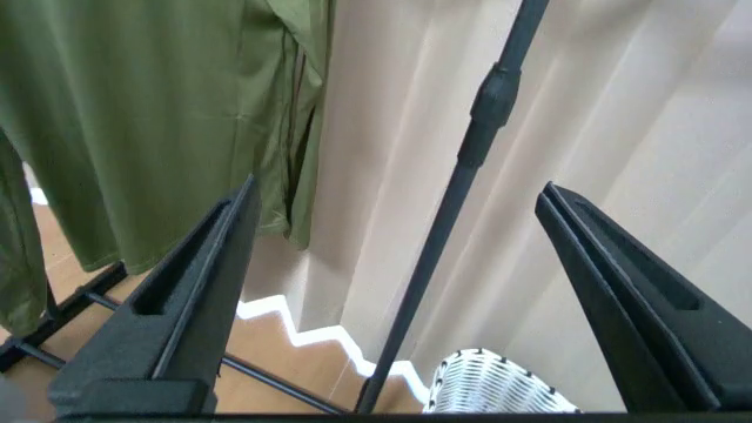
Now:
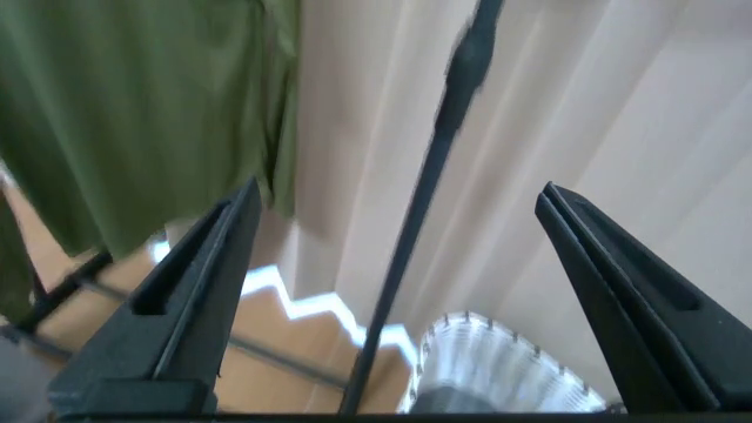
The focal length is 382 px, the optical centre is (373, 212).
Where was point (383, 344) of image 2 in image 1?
[389, 377]
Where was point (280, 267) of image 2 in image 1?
[288, 297]
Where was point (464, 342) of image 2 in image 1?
[477, 375]
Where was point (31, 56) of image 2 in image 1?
[72, 79]
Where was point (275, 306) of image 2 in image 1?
[280, 333]
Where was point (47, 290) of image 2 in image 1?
[58, 305]
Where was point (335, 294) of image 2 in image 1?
[341, 326]
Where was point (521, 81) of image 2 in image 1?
[538, 119]
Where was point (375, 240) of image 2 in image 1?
[386, 269]
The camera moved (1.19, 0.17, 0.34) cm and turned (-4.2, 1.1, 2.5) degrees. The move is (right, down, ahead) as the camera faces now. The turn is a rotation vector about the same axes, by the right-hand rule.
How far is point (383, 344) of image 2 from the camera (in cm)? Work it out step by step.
Same point in image 1: (389, 377)
Lens distortion: small
Without the rotation = (389, 377) rotated by (4.2, -1.1, -2.5) degrees = (388, 344)
Disparity in x = 388 − 383 = 5 px, too small to triangulate
Depth ≈ 93.2 cm
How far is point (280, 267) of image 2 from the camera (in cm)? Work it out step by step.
Same point in image 1: (288, 297)
Lens distortion: small
Without the rotation = (288, 297) rotated by (4.2, -1.1, -2.5) degrees = (285, 272)
Disparity in x = 285 − 280 = 5 px, too small to triangulate
Depth ≈ 94.9 cm
